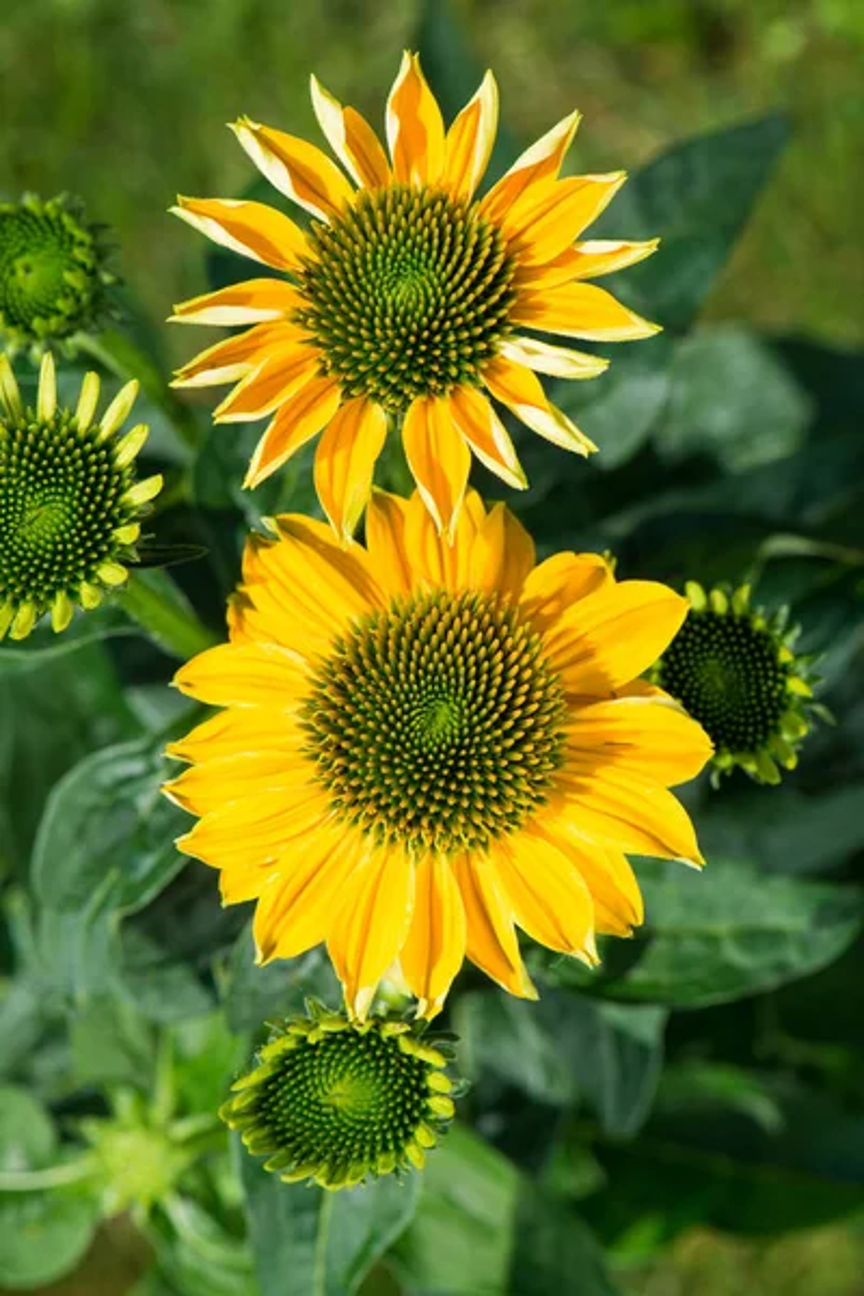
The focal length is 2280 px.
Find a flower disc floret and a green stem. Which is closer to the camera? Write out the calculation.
Flower disc floret: pixel (342, 1098), depth: about 35.8 cm
Green stem: pixel (145, 374), depth: about 40.2 cm
Comparison: 35.8 < 40.2
Answer: flower disc floret
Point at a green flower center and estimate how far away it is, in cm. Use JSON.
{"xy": [437, 722], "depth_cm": 36.9}
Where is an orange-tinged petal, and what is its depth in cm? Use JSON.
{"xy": [372, 923], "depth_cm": 36.5}
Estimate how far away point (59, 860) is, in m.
0.408
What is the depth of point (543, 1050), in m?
0.510
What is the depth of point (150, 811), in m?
0.406
